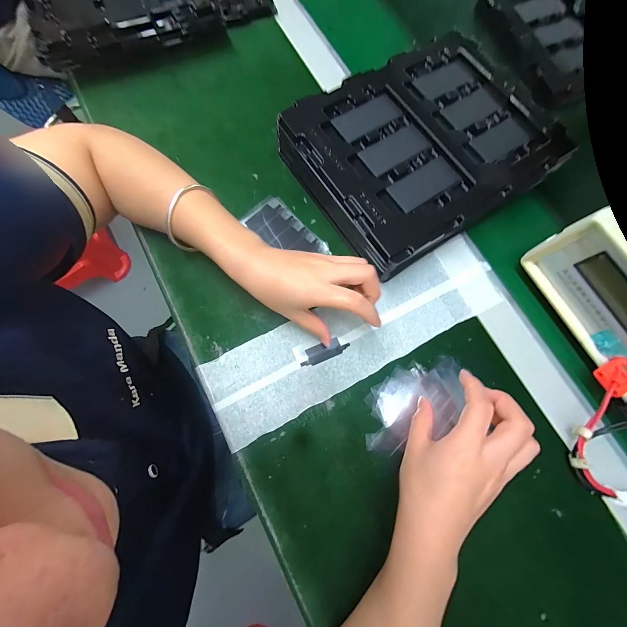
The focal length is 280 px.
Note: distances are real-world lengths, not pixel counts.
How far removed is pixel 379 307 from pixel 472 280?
4.52 inches

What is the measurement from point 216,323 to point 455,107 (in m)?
0.373

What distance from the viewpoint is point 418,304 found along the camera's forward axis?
0.315 metres

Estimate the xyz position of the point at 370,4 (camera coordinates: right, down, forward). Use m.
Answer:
(0.167, -0.909, 0.809)

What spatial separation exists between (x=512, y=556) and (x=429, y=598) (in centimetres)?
13.9

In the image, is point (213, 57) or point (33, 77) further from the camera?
point (33, 77)

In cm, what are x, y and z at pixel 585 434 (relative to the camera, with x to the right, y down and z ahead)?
(25.7, 11.5, 26.0)

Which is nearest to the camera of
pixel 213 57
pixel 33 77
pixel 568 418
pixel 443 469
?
pixel 443 469

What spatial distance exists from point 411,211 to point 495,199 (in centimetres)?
10.5

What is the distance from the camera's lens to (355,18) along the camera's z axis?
83.6cm

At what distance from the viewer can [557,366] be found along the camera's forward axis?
30.5cm

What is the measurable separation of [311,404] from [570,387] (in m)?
0.282

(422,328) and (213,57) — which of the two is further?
(213,57)

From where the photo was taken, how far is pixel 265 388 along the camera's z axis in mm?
285

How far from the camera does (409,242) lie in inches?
10.73

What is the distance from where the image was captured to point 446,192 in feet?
0.954

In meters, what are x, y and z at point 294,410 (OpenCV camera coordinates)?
(-0.020, 0.099, 0.281)

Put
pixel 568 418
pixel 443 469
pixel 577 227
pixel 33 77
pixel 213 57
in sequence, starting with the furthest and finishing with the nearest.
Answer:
pixel 33 77, pixel 213 57, pixel 568 418, pixel 577 227, pixel 443 469

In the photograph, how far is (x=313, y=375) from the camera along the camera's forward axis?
29.0 cm

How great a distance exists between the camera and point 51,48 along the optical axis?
0.317 m

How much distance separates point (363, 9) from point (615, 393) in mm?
1136

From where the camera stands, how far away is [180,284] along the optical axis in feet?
1.015

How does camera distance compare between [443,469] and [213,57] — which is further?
[213,57]
